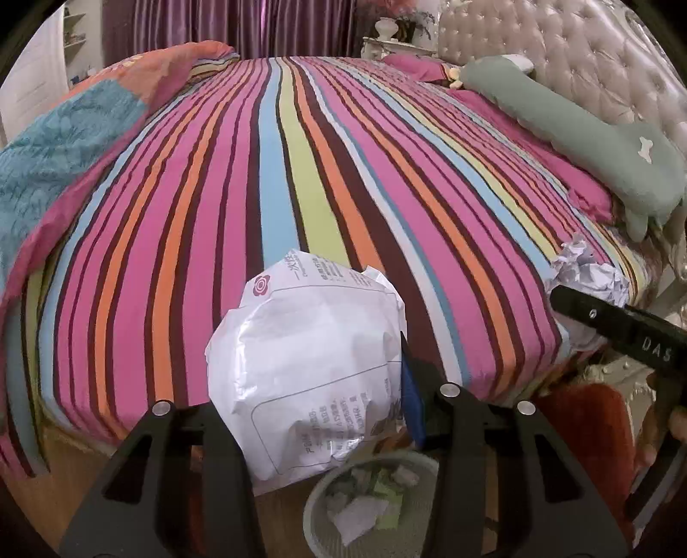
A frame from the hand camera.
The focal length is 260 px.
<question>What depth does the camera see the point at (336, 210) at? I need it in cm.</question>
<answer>24.9</answer>
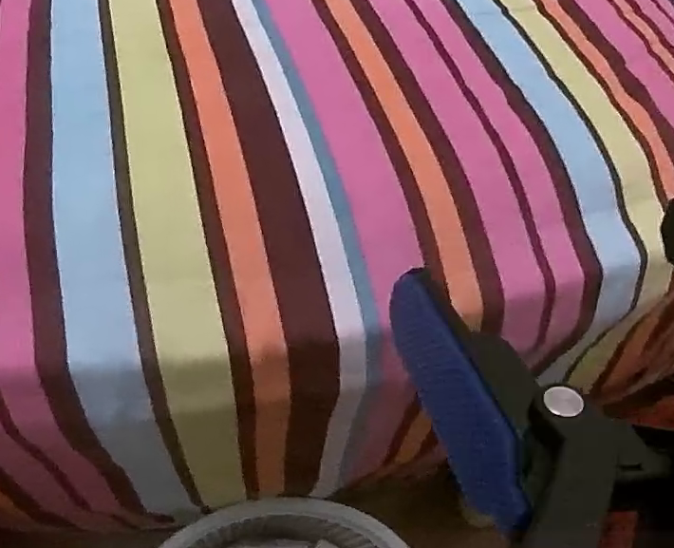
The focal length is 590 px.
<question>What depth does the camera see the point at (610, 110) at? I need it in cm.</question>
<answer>34.5</answer>
